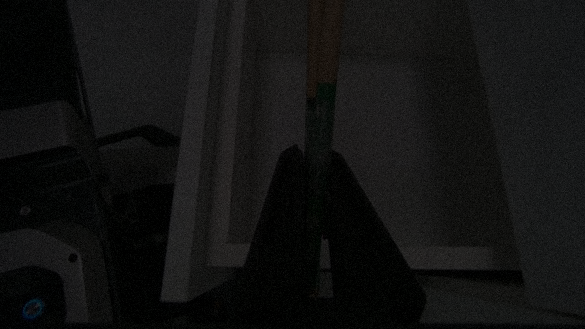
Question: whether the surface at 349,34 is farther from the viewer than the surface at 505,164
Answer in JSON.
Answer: {"value": true}

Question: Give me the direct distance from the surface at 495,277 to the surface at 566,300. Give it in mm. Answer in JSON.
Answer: {"value_mm": 84}

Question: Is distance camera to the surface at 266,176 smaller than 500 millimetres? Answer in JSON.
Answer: {"value": true}

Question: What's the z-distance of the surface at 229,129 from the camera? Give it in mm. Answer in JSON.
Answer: {"value_mm": 266}

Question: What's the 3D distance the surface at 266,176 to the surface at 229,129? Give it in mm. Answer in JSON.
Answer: {"value_mm": 145}

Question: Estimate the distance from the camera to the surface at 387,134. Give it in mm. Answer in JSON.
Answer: {"value_mm": 416}

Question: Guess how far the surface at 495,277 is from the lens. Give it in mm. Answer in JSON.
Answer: {"value_mm": 246}

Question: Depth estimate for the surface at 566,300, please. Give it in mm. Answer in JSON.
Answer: {"value_mm": 166}

